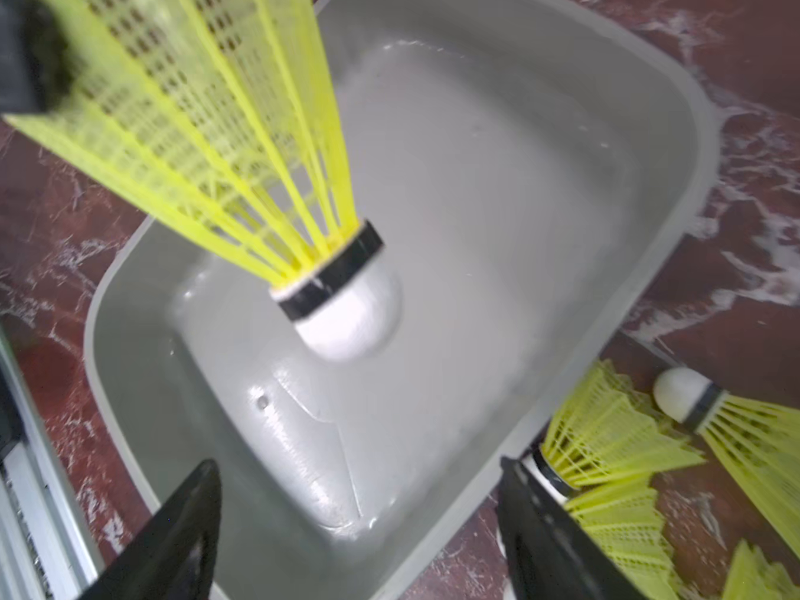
Operator: Were the wrist camera rolled upside down about its lens axis, would the neon yellow-green shuttlecock @ [761, 589] show up to the right or left of the neon yellow shuttlecock @ [195, 116]?
Robot: left
Operator: Turned upside down, would this picture show the neon yellow-green shuttlecock @ [761, 589] on the gripper's left?
Robot: yes
Operator: If you slide a sheet of paper up over the printed photo from its bottom edge, which of the neon yellow shuttlecock @ [195, 116] or the neon yellow-green shuttlecock @ [761, 589] gets hidden first?
Robot: the neon yellow-green shuttlecock
Operator: If you pan a magnifier upward starting at the photo's bottom edge, which of the neon yellow-green shuttlecock @ [761, 589] or the neon yellow shuttlecock @ [195, 116] does it pass over first?
Robot: the neon yellow-green shuttlecock
Operator: If someone said the neon yellow shuttlecock @ [195, 116] is nearer the camera than the neon yellow-green shuttlecock @ [761, 589], would they be wrong or right?
Robot: right
Operator: If you read the photo like a line of English text, does the neon yellow shuttlecock @ [195, 116] come before or after the middle?
Robot: before
